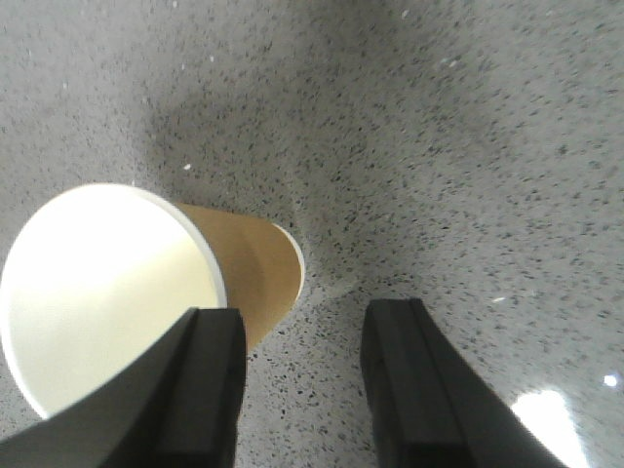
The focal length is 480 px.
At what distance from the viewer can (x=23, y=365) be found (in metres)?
0.17

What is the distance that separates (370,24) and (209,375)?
229 mm

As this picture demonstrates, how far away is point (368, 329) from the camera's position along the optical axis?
4.29 inches

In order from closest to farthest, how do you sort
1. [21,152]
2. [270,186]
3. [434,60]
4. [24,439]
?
[24,439] < [434,60] < [270,186] < [21,152]

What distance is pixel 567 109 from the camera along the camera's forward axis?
0.762 ft

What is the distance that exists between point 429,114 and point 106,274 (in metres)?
0.17

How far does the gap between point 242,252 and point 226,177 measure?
11.6 cm

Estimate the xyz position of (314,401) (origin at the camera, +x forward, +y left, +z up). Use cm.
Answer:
(26.9, -0.8, -10.3)

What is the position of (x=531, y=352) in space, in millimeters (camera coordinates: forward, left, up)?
(237, -113, -66)

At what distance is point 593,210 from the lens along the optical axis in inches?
9.01

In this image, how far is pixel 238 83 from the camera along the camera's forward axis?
28.7 cm

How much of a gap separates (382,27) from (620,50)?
0.11m

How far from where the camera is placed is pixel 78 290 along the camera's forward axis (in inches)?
7.66

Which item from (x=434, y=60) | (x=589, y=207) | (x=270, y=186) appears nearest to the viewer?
(x=589, y=207)

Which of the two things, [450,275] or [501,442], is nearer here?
[501,442]

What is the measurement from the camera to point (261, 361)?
279mm

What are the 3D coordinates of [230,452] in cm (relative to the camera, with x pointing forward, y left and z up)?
(8.1, 1.2, -4.0)

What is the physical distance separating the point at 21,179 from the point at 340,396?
0.26m

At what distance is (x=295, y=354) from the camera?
0.27 meters

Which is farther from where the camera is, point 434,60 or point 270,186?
point 270,186

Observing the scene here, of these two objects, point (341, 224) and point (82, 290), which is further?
point (341, 224)

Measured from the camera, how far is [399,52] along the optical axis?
0.845 feet

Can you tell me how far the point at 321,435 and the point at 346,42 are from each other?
0.22 metres
